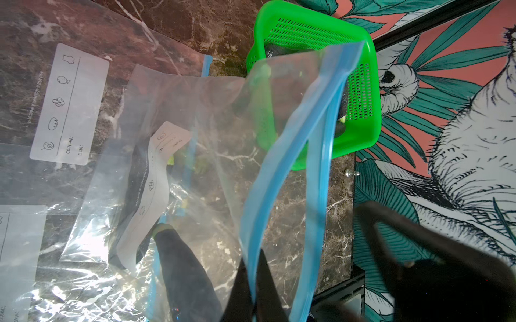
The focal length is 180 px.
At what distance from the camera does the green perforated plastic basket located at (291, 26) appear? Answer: Somewhere near 0.327 m.
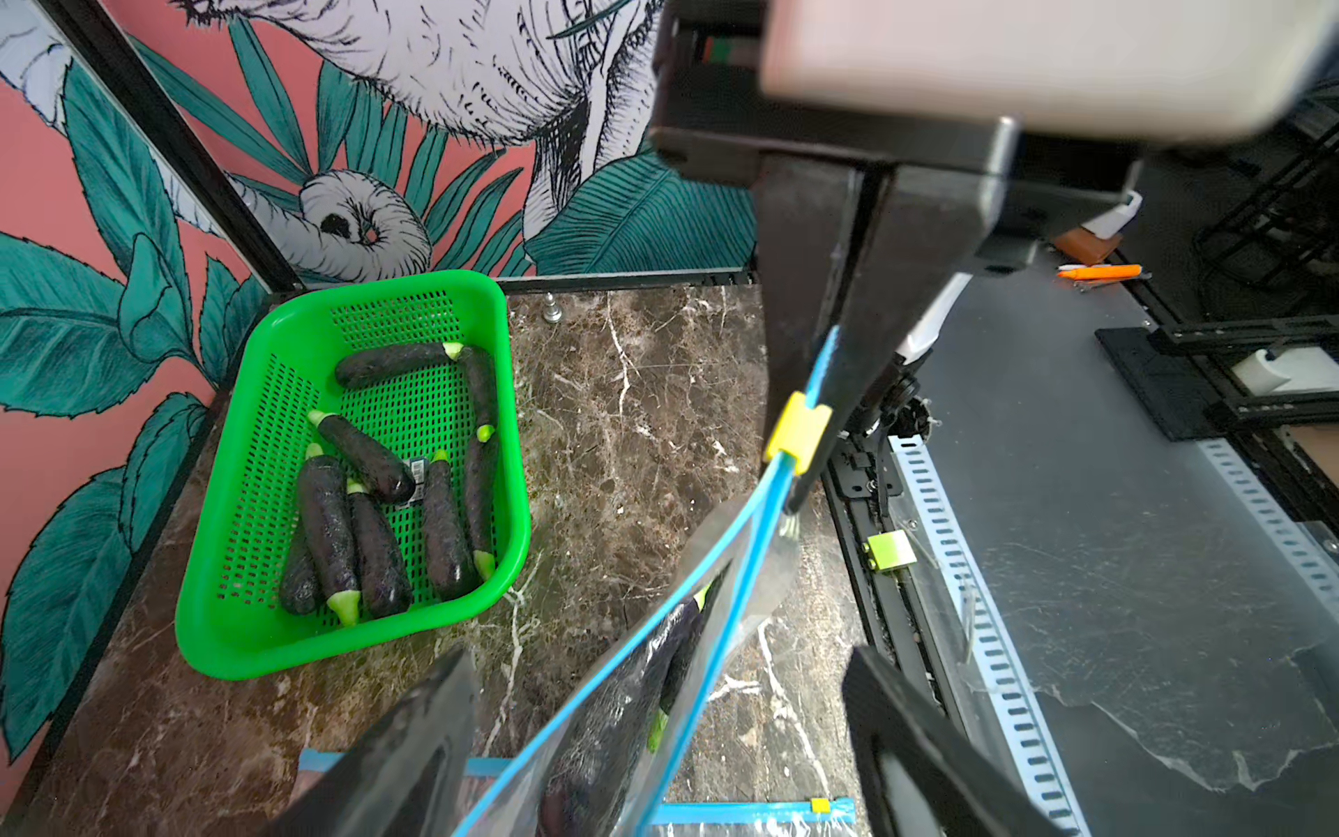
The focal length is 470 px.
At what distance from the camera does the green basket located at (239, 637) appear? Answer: Somewhere near 0.374 m.
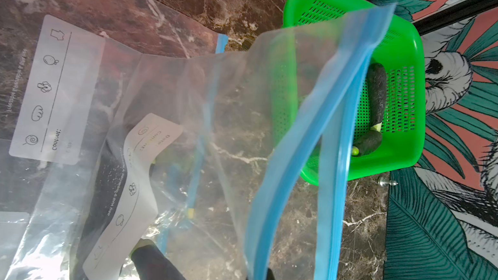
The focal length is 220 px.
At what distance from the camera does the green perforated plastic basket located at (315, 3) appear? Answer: Somewhere near 0.312 m.
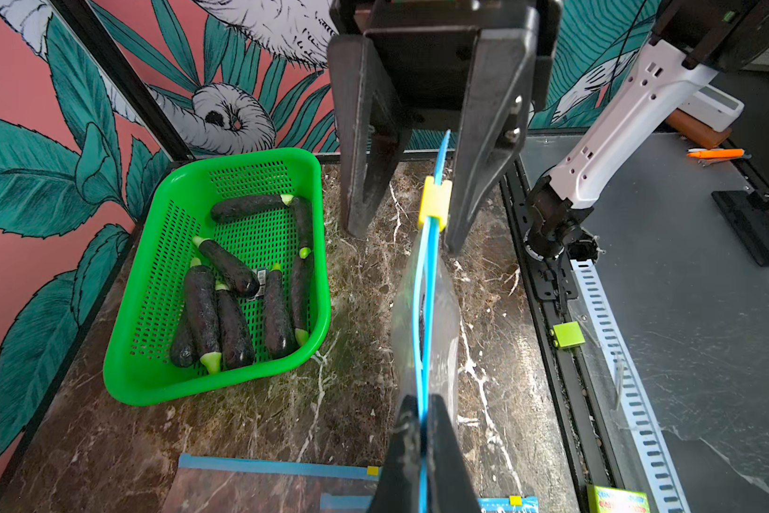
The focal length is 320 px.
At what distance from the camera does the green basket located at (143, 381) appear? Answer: Somewhere near 0.393 m.
